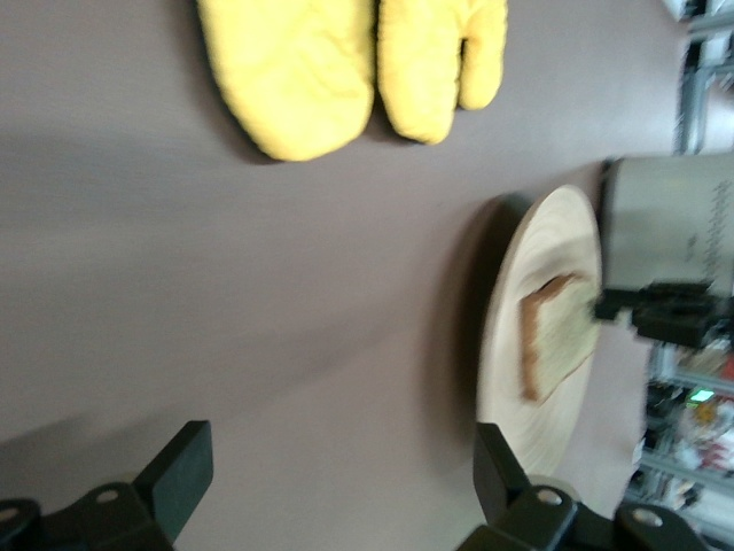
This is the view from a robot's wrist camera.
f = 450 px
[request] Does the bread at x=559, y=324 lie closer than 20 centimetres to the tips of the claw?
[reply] No
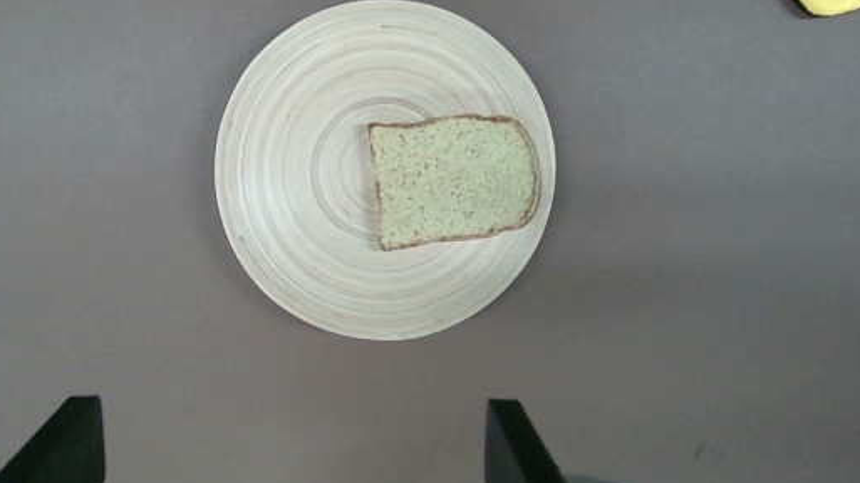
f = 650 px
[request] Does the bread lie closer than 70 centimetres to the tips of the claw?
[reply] Yes
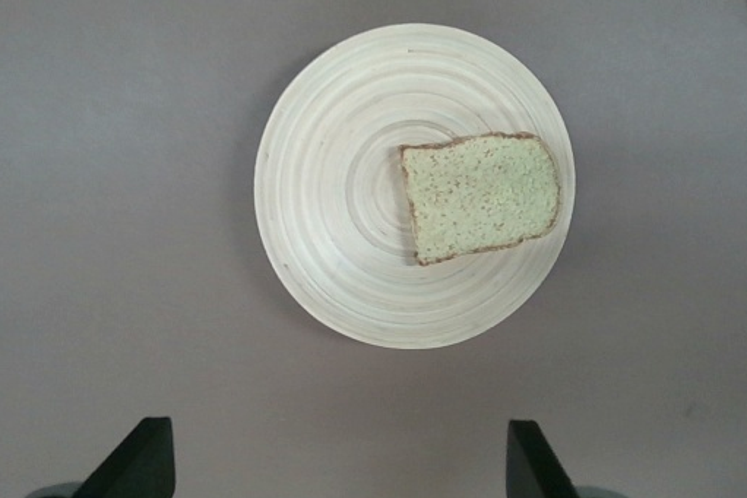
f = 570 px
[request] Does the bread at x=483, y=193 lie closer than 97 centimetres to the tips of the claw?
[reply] Yes
